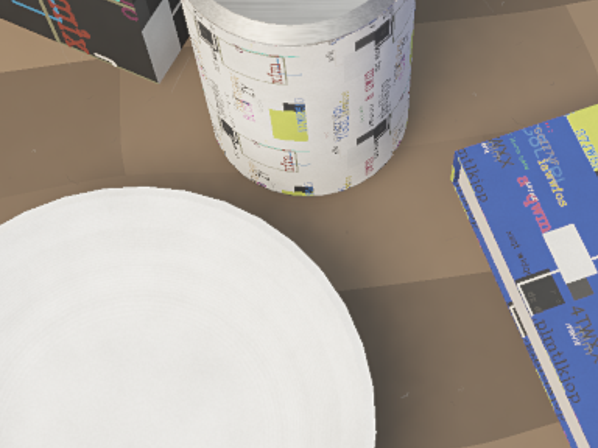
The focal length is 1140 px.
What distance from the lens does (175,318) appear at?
398mm

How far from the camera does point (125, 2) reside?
1.284 ft

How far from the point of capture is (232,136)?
0.392 metres

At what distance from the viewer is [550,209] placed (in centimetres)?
38.6

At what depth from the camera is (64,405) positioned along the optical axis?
38.8cm

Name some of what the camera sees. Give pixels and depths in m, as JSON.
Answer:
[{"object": "bowl", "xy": [117, 413], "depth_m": 0.386}, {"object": "can", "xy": [301, 14], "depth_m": 0.319}]

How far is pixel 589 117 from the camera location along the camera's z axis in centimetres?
39.9

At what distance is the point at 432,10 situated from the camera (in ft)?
1.469
